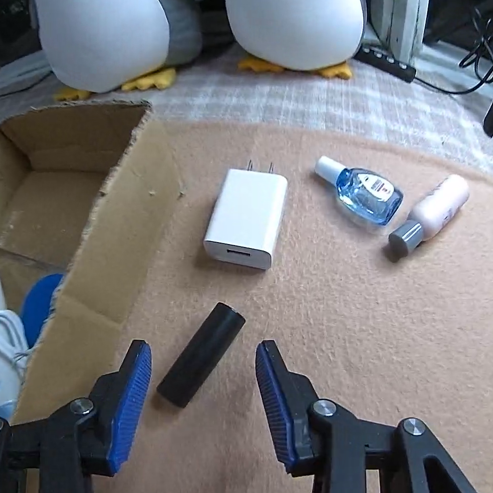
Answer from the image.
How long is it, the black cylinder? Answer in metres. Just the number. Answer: 0.052
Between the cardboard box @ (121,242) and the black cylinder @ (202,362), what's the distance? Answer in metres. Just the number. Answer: 0.065
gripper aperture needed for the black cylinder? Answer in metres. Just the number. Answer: 0.017
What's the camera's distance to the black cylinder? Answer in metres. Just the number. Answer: 0.135
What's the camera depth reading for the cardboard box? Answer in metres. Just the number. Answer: 0.135
